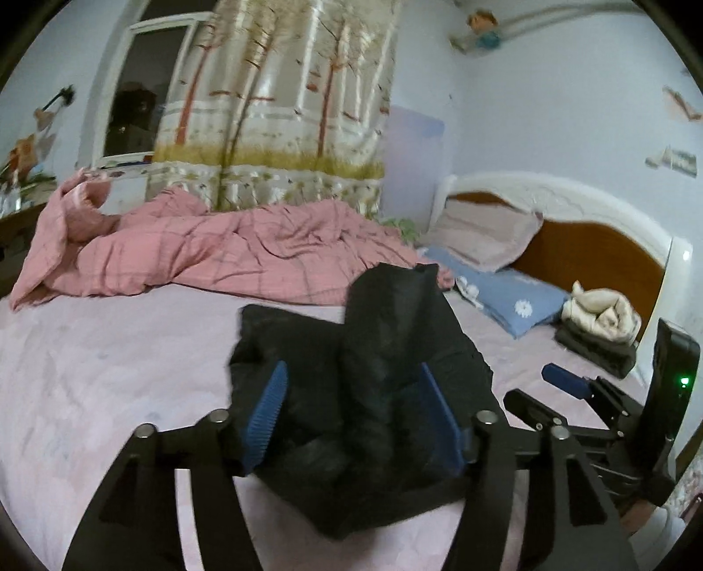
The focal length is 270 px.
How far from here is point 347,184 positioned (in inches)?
51.64

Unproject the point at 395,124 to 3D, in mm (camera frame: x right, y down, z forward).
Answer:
(265, -987, 1334)

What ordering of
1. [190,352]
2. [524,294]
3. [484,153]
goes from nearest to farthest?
1. [190,352]
2. [524,294]
3. [484,153]

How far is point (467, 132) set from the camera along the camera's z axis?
1.373 meters

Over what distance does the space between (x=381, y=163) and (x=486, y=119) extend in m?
0.732

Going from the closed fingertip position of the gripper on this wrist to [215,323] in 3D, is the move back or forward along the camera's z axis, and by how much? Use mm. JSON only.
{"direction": "forward", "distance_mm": 373}

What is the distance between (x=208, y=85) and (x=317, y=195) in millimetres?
814

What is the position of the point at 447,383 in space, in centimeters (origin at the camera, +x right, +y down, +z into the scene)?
(3.7, 3.4, 9.3)

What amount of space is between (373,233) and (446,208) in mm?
659

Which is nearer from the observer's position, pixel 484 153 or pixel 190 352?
pixel 190 352

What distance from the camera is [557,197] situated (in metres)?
0.848

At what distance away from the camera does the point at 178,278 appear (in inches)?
24.09

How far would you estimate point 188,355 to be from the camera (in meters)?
0.391

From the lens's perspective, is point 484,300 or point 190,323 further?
point 484,300

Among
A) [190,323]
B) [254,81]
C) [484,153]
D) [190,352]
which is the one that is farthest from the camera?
[484,153]

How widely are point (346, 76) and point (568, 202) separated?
123.4cm

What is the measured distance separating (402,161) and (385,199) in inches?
10.16

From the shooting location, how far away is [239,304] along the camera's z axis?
593 millimetres

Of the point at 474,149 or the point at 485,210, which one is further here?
the point at 474,149

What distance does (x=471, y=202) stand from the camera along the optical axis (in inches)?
51.59

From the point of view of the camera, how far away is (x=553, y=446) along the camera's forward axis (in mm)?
53

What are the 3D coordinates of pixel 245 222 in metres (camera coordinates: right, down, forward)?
(-0.327, -0.221, 0.778)

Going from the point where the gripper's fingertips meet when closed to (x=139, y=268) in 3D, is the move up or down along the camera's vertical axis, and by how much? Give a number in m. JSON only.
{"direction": "up", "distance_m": 0.096}

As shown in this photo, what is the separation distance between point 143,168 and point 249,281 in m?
1.103

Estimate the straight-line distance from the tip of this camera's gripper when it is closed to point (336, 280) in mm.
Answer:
555

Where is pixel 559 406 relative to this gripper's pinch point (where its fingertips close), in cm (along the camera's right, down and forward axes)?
(40.5, 18.4, 23.9)

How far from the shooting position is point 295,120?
103.8cm
